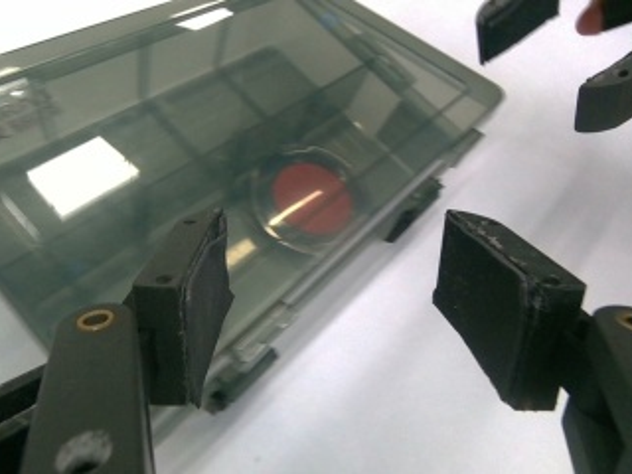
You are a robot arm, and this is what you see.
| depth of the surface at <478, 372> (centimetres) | 20.8 |
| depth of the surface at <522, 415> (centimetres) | 20.5 |
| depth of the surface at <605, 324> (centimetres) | 6.7 |
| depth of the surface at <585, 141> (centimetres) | 33.3 |
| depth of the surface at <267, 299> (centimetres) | 18.6 |
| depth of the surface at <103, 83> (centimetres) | 18.7 |
